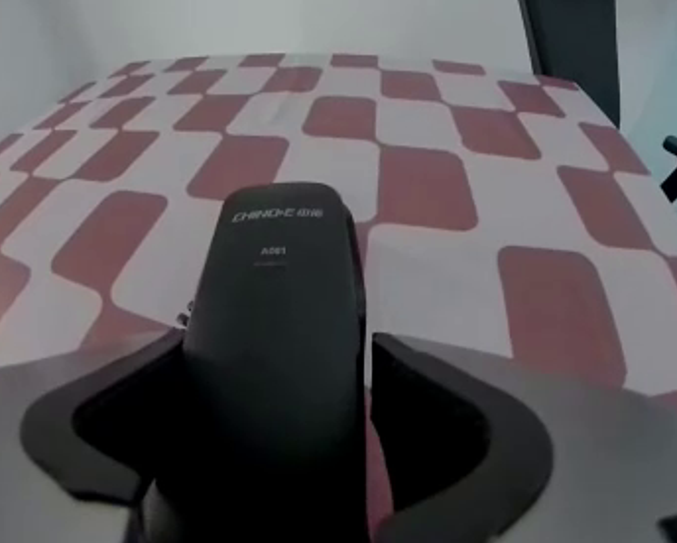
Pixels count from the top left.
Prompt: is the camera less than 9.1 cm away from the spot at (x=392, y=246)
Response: no

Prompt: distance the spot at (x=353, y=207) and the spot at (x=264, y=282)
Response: 11 cm

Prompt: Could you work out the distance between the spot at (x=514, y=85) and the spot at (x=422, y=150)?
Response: 21 cm

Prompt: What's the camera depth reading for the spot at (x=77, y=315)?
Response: 13 cm

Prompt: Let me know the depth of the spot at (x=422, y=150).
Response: 22 cm

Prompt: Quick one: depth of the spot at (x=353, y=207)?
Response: 19 cm

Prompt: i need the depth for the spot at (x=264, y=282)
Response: 9 cm

